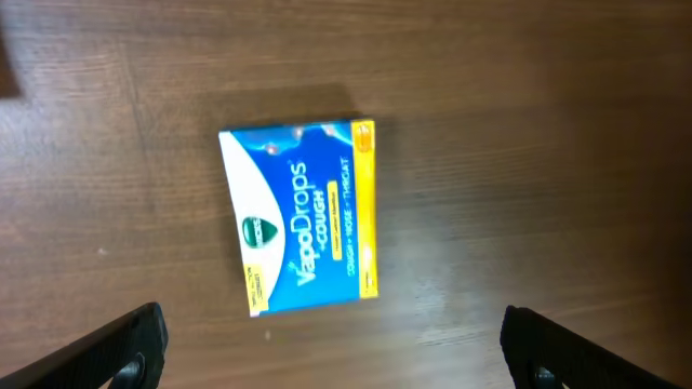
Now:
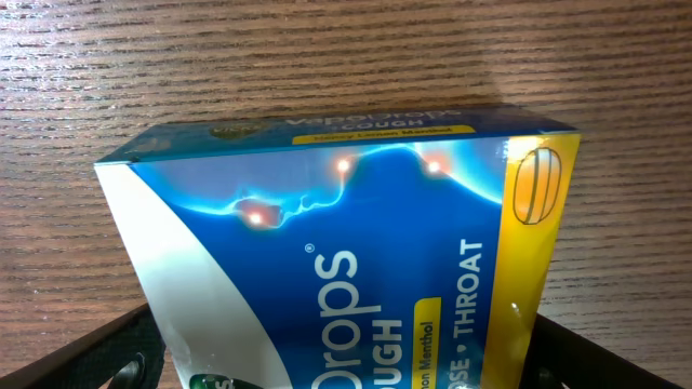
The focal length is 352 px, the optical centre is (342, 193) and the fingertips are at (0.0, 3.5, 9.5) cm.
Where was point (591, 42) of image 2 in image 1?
[389, 91]
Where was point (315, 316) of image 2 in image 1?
[292, 189]
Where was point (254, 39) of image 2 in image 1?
[263, 94]
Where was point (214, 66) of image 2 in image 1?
[248, 103]
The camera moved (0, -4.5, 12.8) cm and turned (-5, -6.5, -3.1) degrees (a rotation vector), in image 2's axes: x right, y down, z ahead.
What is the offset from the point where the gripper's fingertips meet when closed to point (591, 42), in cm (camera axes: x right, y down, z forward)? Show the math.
In image 1: (389, 91)
Lens distortion: small
Corrected for the turn = (389, 91) rotated by (5, 6.5, 3.1) degrees = (439, 58)
Parallax in x = 439 - 591 = -152 px
Pixels from centre = 439 - 342 = 97 px
Depth = (focal length * move right - pixels from centre * move ahead) / parallax = (352 * 0 - 97 * 12.8) / (-152) = (0 - 1241.6) / (-152) = -1241.6 / (-152) = 8.2 cm
Right of the camera = (x - centre x) * depth / focal length = (591 - 342) * 8.2 / 352 = 5.8 cm
Down from the camera = (y - centre y) * depth / focal length = (42 - 193) * 8.2 / 352 = -3.5 cm
Offset = (right, down, depth) - fingertips = (5.8, -3.5, 8.2) - (0.0, 3.5, 9.5) = (5.8, -7.0, -1.3) cm
Between the fingers? no
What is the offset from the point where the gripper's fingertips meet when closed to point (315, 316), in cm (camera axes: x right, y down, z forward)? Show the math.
In image 1: (292, 189)
Lens distortion: small
Corrected for the turn = (292, 189) rotated by (5, 6.5, 3.1) degrees = (333, 157)
Parallax in y = 157 - 316 = -159 px
Pixels from centre = 157 - 193 = -36 px
Depth = (focal length * move down - pixels from centre * move ahead) / parallax = (352 * (-4.5) - (-36) * 12.8) / (-159) = (-1584 - (-460.8)) / (-159) = -1123.2 / (-159) = 7.1 cm
Right of the camera = (x - centre x) * depth / focal length = (315 - 342) * 7.1 / 352 = -0.5 cm
Down from the camera = (y - centre y) * depth / focal length = (316 - 193) * 7.1 / 352 = 2.5 cm
Offset = (right, down, depth) - fingertips = (-0.5, 2.5, 7.1) - (0.0, 3.5, 9.5) = (-0.5, -1.0, -2.4) cm
Between the fingers? no
